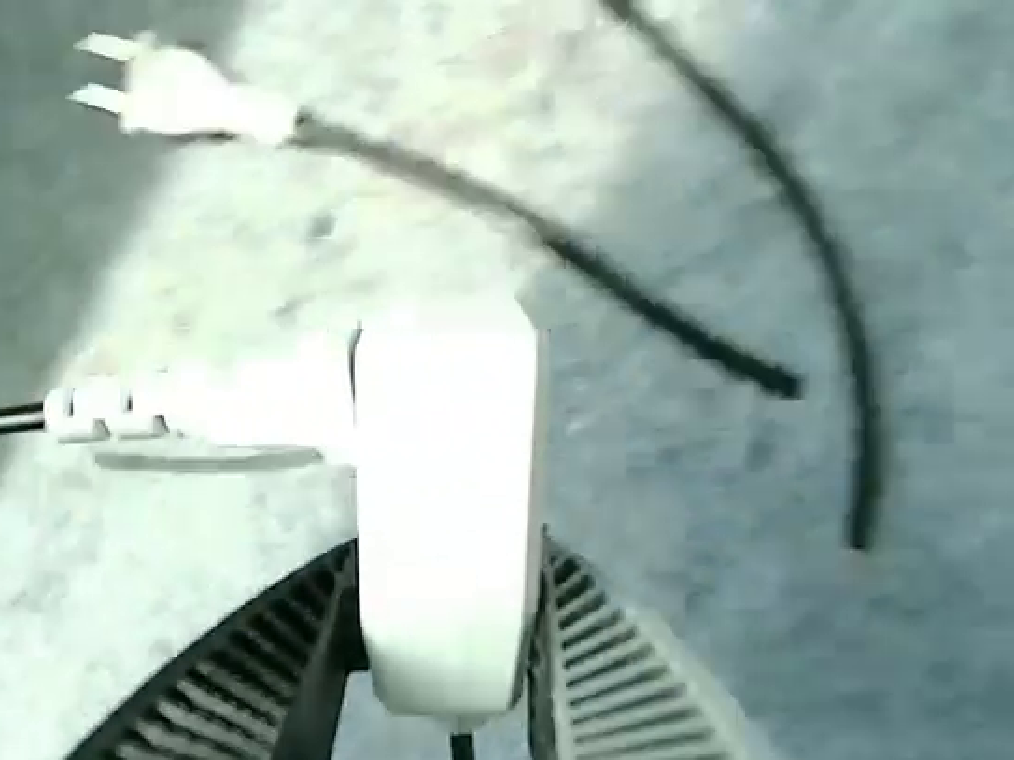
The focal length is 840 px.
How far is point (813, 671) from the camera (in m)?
0.20
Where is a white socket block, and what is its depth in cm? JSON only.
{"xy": [445, 430], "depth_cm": 10.4}
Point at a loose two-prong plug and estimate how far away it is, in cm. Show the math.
Position in the image: (176, 96)
Opposite edges: (168, 135), (203, 54)
Apparent span = √((203 − 168)² + (135 − 54)²) = 88 px
True span ≈ 2.1 cm
Distance from the camera = focal length × true span / apparent span = 840 × 2.1 / 88 = 20.0 cm
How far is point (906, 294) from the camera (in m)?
0.18
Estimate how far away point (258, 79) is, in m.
0.20
